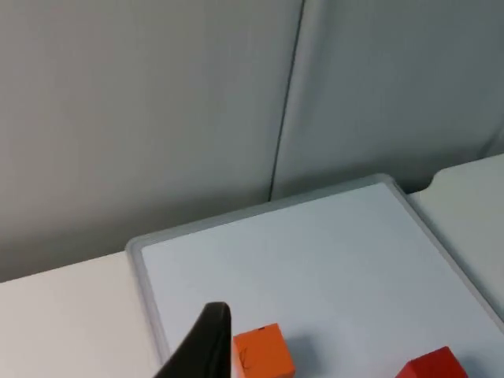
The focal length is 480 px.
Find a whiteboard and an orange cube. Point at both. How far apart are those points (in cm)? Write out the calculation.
Whiteboard: pixel (339, 264), depth ≈ 61.3 cm
Orange cube: pixel (260, 350), depth ≈ 47.1 cm
Gap in the image plane ≈ 12.0 cm
Depth gap = 61.3 - 47.1 = 14.2 cm
Total distance = √(gap in the image plane² + depth gap²) = √(12.0² + 14.2²) = 18.6 cm
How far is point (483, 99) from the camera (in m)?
0.706
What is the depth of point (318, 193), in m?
0.692
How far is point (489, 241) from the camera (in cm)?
67.1
